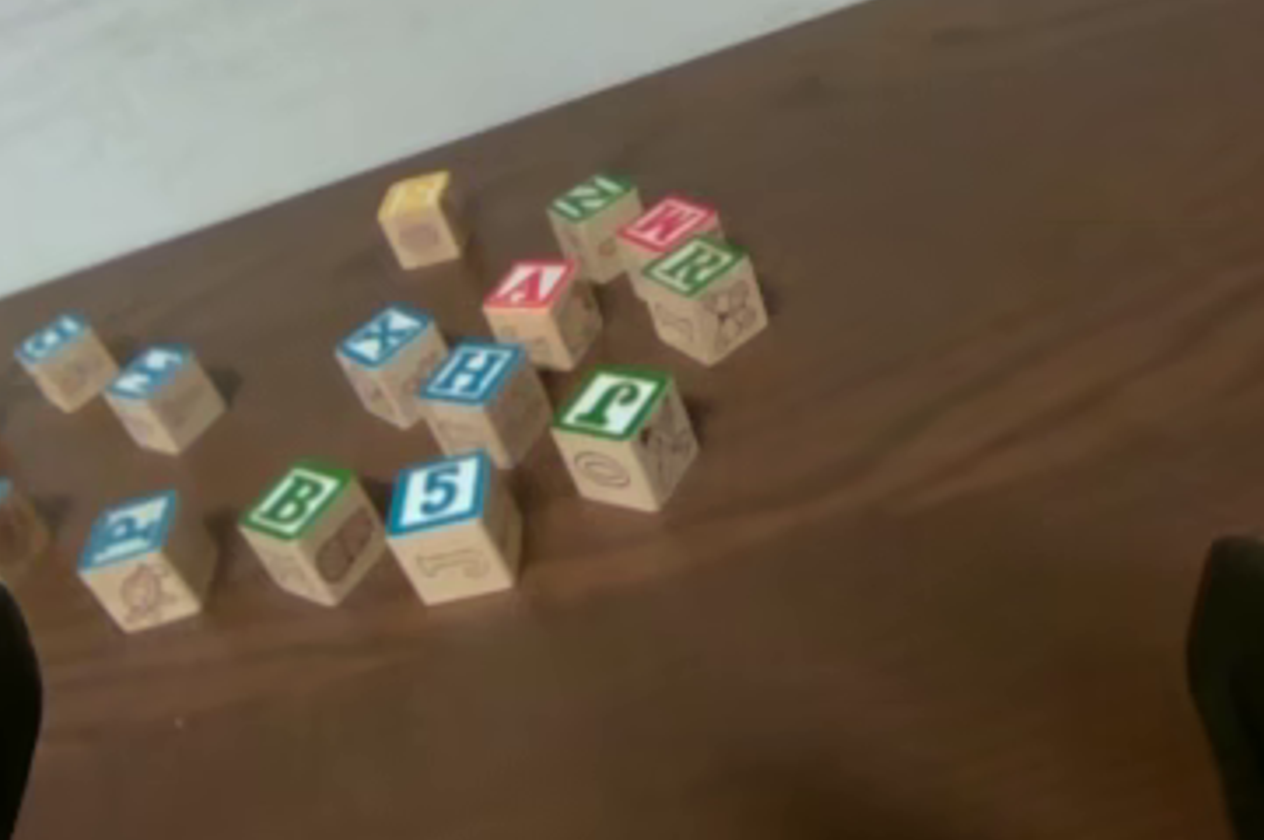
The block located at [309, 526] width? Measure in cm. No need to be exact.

4 cm

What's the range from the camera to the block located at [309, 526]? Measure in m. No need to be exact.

0.34 m

